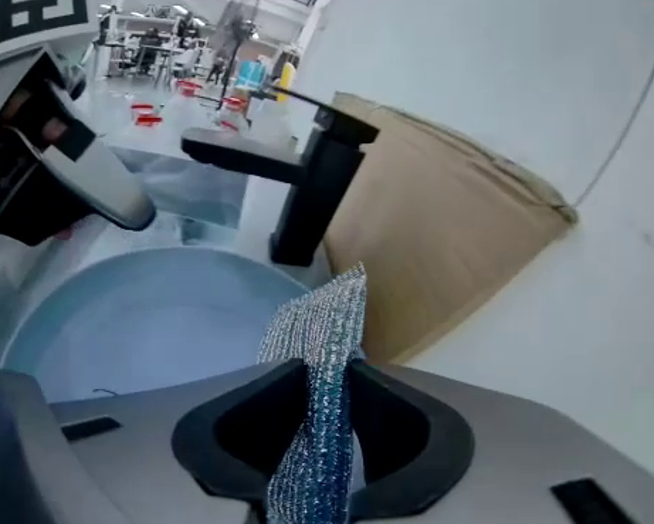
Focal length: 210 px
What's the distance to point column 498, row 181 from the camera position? around 11.7 cm
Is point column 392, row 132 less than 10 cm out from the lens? no
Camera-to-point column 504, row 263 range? around 11.0 cm
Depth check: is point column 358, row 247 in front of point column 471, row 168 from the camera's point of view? no
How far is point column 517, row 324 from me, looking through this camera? around 10.8 cm
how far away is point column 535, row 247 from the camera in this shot around 9.4 cm
